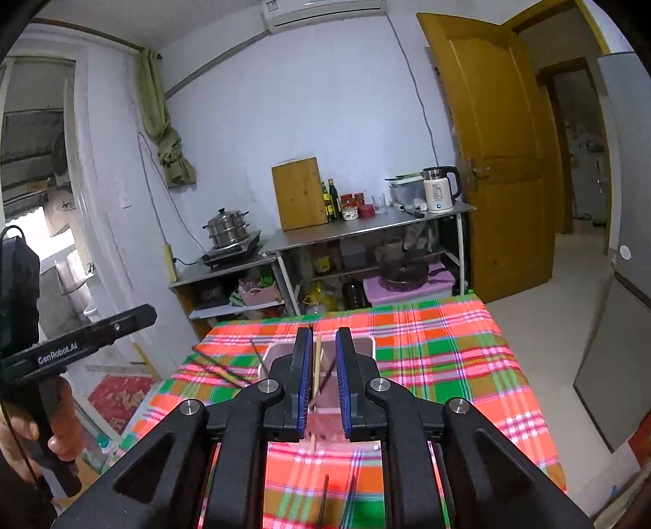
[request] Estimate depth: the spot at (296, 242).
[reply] 1.36 m
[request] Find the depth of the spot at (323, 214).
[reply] 1.64 m
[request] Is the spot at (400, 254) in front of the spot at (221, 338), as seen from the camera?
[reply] No
